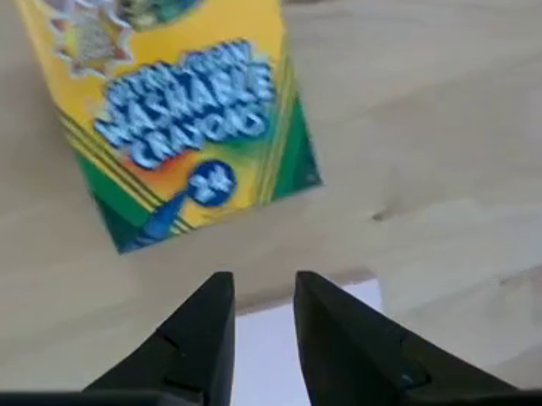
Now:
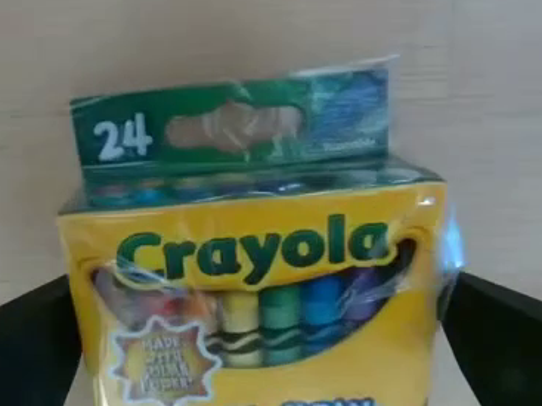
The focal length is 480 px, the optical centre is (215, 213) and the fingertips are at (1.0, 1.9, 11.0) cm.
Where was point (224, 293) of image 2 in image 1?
out of view
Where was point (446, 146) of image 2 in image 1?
out of view
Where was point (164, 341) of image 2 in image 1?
[86, 18]
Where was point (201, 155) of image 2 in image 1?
out of view
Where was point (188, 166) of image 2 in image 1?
out of view
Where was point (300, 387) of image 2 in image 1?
[191, 38]
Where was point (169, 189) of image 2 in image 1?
out of view
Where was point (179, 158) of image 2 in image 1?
out of view
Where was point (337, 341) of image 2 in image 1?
out of view
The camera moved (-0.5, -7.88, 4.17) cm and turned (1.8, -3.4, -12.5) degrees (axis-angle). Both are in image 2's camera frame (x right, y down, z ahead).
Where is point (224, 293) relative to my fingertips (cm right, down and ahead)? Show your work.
In image 1: out of view, so can't triangulate
Estimated depth ≈ 8.8 cm
Right of the camera = (x − centre x) × depth / focal length = (224 − 215) × 8.8 / 480 = 0.2 cm
Down from the camera = (y − centre y) × depth / focal length = (293 − 213) × 8.8 / 480 = 1.5 cm
Offset = (right, down, depth) − fingertips = (0.2, 1.5, 8.8) − (1.0, 1.9, 11.0) = (-0.8, -0.4, -2.2) cm
Between the fingers? maybe
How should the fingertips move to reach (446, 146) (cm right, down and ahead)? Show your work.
In image 1: out of view, so can't triangulate
Estimated depth ≈ 11.3 cm
Right of the camera = (x − centre x) × depth / focal length = (446 − 215) × 11.3 / 480 = 5.4 cm
Down from the camera = (y − centre y) × depth / focal length = (146 − 213) × 11.3 / 480 = -1.6 cm
Offset = (right, down, depth) − fingertips = (5.4, -1.6, 11.3) − (1.0, 1.9, 11.0) = (4.4, -3.5, 0.3) cm
Between the fingers? no
